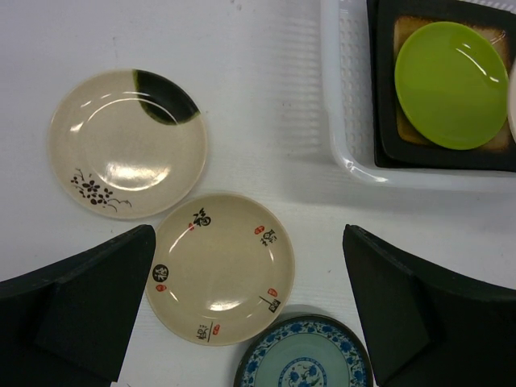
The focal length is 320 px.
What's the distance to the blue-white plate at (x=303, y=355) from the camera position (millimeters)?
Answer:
330 mm
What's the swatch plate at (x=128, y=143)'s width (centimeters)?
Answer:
15.2 cm
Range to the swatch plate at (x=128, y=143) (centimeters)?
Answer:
31.8 cm
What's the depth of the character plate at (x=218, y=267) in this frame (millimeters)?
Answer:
323 mm
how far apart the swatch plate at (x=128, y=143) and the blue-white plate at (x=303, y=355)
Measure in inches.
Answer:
11.2 in
